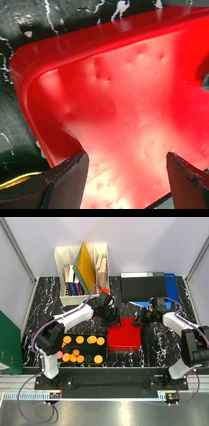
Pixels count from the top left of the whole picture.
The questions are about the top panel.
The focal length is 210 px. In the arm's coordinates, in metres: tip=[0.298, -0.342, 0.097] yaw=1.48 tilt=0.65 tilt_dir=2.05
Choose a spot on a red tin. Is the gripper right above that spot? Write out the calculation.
Red tin: at (134, 93)
Going straight down, the gripper lands at: (117, 144)
Offset right in the picture ≈ 0.012 m
Offset up in the picture ≈ 0.039 m
Picture right, in the arm's axes = (cos(yaw), sin(yaw)) = (cos(1.48), sin(1.48)) = (0.091, 0.996)
Picture up, in the arm's axes = (-sin(yaw), cos(yaw)) = (-0.996, 0.091)
Move = offset right · picture right + offset up · picture up = 0.012 · (0.091, 0.996) + 0.039 · (-0.996, 0.091) = (-0.038, 0.016) m
Target = tip + move = (0.298, -0.342) + (-0.038, 0.016) = (0.260, -0.326) m
Distance to move = √((-0.038)² + 0.016²) = 0.041 m
Lined up (within 0.02 m)? 0.041 ≥ 0.02, so no
